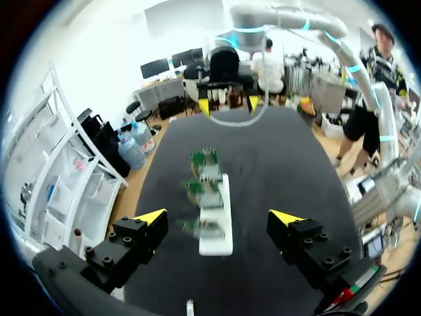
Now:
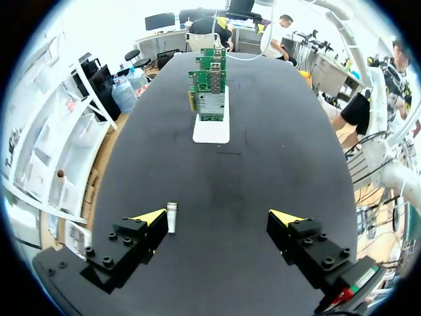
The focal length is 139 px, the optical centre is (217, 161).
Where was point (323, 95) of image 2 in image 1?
[327, 116]
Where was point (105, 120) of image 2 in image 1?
[115, 178]
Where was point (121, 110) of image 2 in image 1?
[130, 166]
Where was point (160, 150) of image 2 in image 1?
[171, 260]
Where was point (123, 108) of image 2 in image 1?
[132, 165]
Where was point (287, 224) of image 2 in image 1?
on the gripper
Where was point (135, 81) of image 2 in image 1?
[139, 137]
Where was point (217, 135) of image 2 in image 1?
[221, 246]
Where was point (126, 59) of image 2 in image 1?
[128, 112]
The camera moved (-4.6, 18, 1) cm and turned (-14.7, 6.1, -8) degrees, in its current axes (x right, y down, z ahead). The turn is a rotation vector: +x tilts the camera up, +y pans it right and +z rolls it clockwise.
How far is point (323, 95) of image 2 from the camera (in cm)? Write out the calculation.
Match in image 1: (327, 116)
Lens distortion: too large to triangulate
Depth by eye ≈ 136.7 cm
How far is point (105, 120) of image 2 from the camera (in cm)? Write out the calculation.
Match in image 1: (115, 178)
Lens distortion: too large to triangulate
Depth by eye ≈ 124.2 cm
